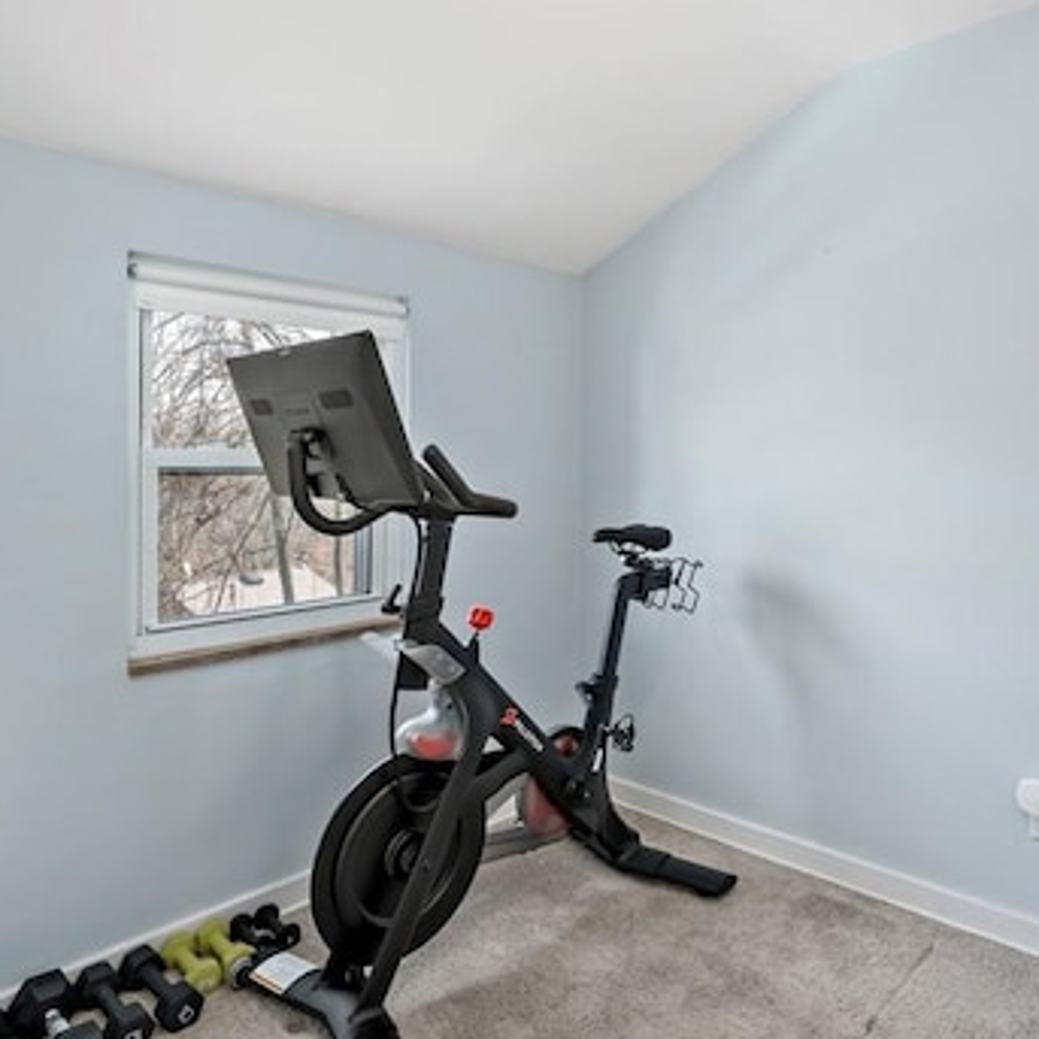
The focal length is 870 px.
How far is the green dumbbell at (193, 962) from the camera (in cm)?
211.5
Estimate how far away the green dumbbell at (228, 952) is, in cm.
216.0
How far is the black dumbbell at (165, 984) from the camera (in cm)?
201.6
